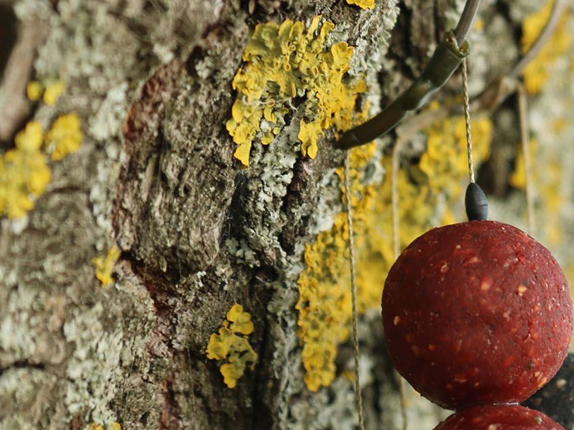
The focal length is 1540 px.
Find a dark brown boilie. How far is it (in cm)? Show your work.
Position in the image: (476, 314)
Edge pixels: (381, 298), (573, 327)
Size in the image = √((573 − 381)² + (327 − 298)²) = 194 px
Physical size ≈ 2.0 cm
Distance from the camera = focal length × physical size / size in the image = 1540 × 2.0 / 194 = 15.9 cm
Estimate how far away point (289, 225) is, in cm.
17.7
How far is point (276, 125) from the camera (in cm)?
17.2
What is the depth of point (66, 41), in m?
0.15
